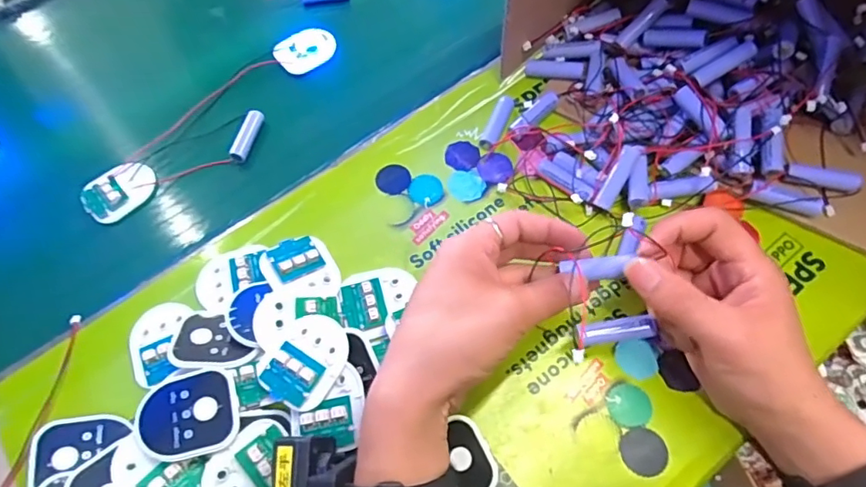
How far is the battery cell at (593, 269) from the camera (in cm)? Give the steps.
Edges: (558, 264), (639, 258)
Real span ≈ 5.0 cm
Span in pixels = √((639 − 558)² + (264 − 258)²) = 81 px
Focal length ≈ 530 px
Depth = focal length × real span ÷ span in pixels = 530 × 5.0 ÷ 81 = 32.7 cm
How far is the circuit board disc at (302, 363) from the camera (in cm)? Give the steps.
Edges: (336, 321), (275, 399)
Real span ≈ 6.3 cm
Span in pixels = √((336 − 275)² + (399 − 321)²) = 99 px
Depth = focal length × real span ÷ span in pixels = 530 × 6.3 ÷ 99 = 33.7 cm
